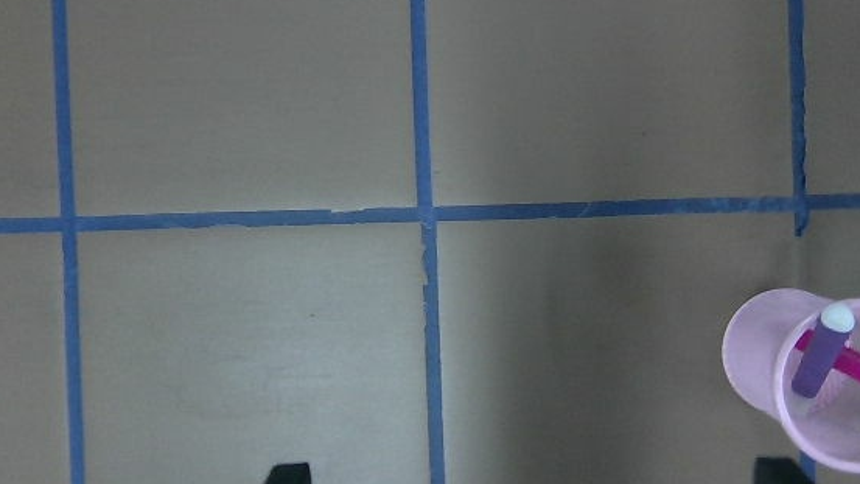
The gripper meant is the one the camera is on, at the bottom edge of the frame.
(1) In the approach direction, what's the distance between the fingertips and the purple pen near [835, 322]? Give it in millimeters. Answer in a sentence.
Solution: Projected onto the approach axis, the distance from the fingertips to the purple pen near [835, 322] comes to 191 millimeters.
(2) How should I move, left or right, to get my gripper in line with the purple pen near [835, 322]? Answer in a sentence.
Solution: To reach the purple pen near [835, 322], the hand has to go right.
